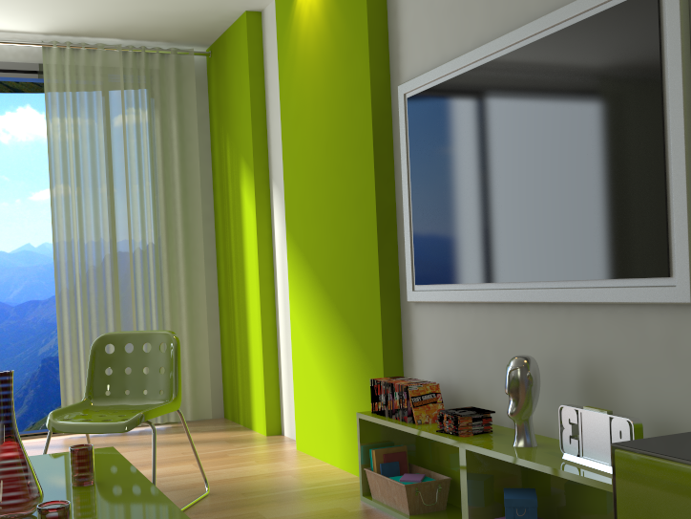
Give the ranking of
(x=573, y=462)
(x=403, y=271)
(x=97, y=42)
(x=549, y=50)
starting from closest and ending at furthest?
1. (x=573, y=462)
2. (x=549, y=50)
3. (x=403, y=271)
4. (x=97, y=42)

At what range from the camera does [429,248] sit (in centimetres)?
353

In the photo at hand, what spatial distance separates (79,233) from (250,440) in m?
1.78

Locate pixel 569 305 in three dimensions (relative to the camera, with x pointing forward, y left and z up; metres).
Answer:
(2.81, -0.73, -0.15)

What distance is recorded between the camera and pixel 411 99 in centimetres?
363

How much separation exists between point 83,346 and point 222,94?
1.93 meters

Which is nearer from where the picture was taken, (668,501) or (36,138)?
(668,501)

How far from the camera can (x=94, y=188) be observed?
18.3ft

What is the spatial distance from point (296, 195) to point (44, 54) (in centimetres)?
215

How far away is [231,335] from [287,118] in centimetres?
175

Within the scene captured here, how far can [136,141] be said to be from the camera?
570 cm

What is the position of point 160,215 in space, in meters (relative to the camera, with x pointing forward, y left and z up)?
(5.77, 1.27, 0.30)

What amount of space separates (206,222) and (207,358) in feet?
3.21

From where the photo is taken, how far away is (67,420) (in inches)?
138

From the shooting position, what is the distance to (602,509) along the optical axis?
2637 mm

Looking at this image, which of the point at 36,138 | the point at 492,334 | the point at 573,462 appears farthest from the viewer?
the point at 36,138

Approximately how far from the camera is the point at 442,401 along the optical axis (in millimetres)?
3328

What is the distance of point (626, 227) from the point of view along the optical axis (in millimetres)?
2534

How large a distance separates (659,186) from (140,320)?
158 inches

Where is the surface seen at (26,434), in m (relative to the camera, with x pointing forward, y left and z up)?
(5.46, 2.12, -1.16)

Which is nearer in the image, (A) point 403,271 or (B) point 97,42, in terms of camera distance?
(A) point 403,271

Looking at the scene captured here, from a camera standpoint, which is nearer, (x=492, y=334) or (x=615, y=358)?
(x=615, y=358)

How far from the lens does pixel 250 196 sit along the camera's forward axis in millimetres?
5319
